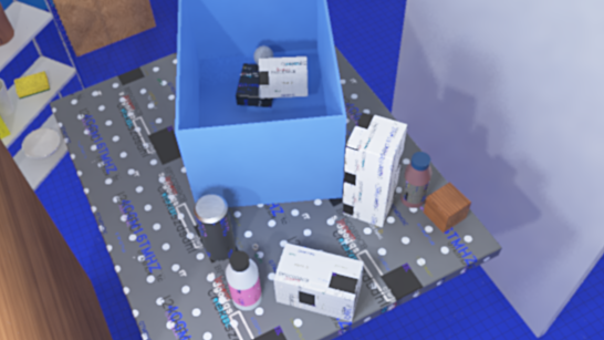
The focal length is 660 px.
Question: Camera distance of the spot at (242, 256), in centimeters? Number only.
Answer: 96.4

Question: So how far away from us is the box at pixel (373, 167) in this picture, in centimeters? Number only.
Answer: 101.3

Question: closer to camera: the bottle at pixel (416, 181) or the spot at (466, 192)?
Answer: bottle at pixel (416, 181)

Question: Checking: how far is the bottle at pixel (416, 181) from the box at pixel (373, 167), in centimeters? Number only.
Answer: 11.4

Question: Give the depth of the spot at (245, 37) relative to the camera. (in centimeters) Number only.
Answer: 134.4

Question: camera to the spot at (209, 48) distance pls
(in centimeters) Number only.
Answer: 135.8

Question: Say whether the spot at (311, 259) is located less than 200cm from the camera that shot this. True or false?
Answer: True.

